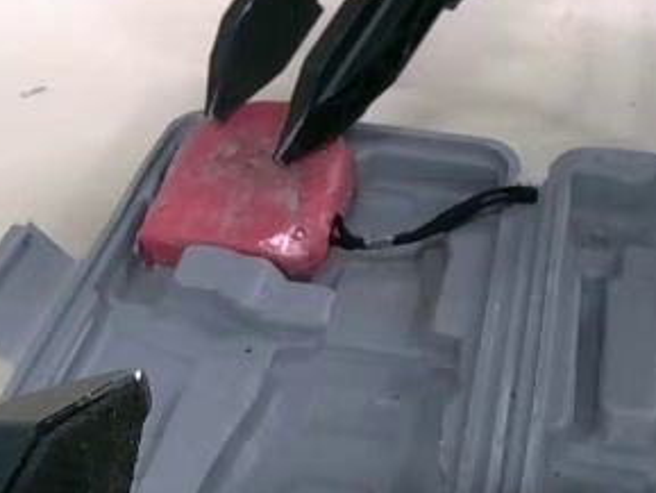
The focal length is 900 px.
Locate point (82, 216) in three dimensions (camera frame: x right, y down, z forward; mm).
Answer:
(-83, -10, 310)

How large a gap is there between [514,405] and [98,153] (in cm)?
18.7

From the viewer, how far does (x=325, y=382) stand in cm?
24.1

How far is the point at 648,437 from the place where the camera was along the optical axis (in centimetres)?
22.2

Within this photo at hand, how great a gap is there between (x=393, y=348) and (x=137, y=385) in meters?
0.15

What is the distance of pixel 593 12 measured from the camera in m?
0.39

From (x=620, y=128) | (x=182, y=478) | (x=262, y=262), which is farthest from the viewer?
(x=620, y=128)

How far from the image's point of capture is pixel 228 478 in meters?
0.22

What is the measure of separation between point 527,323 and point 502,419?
0.03m

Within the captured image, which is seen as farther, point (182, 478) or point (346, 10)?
point (346, 10)

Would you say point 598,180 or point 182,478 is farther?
point 598,180

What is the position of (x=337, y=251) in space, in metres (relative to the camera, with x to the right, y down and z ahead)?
(0.003, 0.002, 0.279)

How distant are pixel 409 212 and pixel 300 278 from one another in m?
0.04

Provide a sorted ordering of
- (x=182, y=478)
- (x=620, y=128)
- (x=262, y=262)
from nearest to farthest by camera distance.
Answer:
(x=182, y=478) → (x=262, y=262) → (x=620, y=128)

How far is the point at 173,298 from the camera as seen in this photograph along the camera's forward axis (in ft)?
0.86

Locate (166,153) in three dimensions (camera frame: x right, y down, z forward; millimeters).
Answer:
(-54, -31, 308)

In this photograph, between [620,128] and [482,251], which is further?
[620,128]

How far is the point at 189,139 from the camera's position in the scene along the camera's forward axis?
304 mm

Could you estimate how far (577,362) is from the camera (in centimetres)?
23.6

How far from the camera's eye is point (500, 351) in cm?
23.5

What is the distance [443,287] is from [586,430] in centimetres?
5.8

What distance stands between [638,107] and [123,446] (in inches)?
11.51

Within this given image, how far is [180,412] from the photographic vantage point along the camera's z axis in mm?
235
